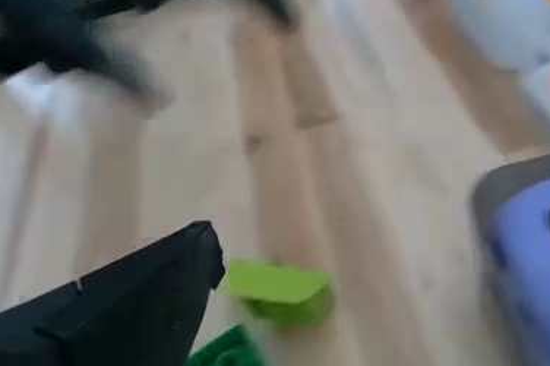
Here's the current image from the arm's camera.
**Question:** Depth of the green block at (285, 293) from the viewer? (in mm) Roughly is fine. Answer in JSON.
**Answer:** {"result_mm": 259}

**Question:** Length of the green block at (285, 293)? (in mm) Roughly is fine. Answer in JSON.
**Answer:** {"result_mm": 59}

